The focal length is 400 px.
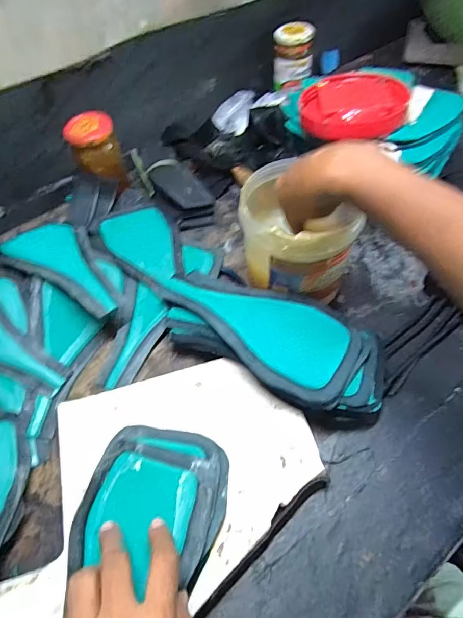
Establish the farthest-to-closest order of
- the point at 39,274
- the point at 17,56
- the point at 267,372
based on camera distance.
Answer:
1. the point at 17,56
2. the point at 39,274
3. the point at 267,372

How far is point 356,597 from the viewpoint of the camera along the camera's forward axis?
12.12 inches

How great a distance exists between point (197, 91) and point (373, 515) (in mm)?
655

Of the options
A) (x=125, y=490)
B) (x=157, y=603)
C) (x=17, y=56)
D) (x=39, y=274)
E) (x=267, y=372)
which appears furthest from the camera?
(x=17, y=56)

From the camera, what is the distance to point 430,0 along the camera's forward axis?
2.488 feet

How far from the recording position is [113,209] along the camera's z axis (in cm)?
56.8

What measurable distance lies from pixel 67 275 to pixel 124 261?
3.03 inches

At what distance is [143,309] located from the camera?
18.33 inches

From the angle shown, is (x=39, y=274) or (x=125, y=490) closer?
(x=125, y=490)

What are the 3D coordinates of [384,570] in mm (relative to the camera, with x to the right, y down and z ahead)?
(121, 206, 319)

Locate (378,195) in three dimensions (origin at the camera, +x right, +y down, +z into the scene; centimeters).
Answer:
(10.7, -8.3, 29.4)

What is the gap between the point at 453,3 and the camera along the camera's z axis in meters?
0.734

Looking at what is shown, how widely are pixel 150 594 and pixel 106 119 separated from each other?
52.1cm

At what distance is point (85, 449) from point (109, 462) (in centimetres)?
4.0

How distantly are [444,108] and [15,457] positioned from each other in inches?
24.11

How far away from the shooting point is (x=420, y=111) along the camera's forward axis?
47.7cm

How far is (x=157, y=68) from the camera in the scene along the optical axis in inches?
24.22

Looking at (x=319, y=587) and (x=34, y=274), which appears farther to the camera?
(x=34, y=274)

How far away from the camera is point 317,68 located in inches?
31.59

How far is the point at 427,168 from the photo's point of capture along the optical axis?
460 millimetres

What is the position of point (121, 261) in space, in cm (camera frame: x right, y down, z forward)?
(-13.5, -5.8, 49.3)

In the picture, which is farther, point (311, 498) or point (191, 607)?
point (311, 498)

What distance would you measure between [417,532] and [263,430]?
14.9 centimetres
